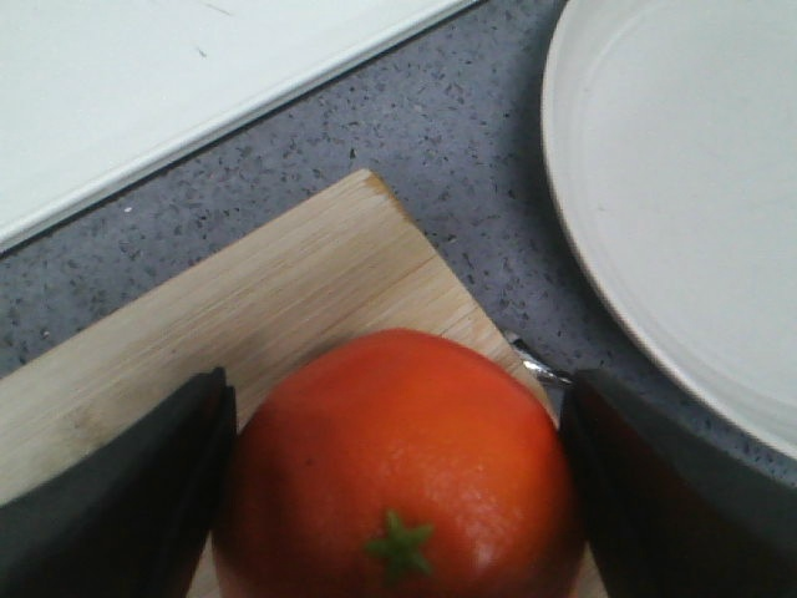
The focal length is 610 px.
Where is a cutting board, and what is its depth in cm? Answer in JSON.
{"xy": [341, 268], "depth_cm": 15.5}
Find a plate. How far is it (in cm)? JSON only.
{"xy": [670, 106], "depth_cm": 19.9}
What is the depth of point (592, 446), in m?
0.103
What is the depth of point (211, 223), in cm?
16.8
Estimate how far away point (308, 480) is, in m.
0.089
